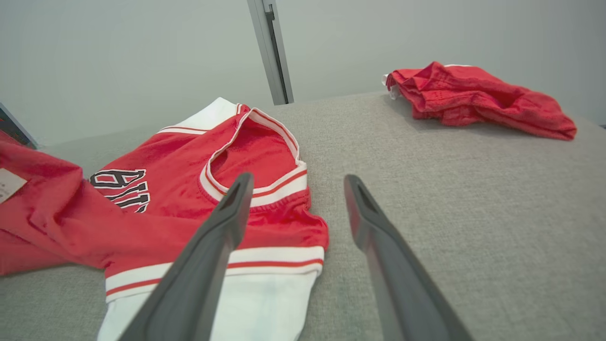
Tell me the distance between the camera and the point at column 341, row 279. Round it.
Its depth is about 15cm.

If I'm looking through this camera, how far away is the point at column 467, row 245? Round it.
It's roughly 16cm from the lens.

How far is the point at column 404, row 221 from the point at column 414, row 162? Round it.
About 7cm.

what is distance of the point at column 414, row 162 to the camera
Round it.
I'd estimate 23cm.

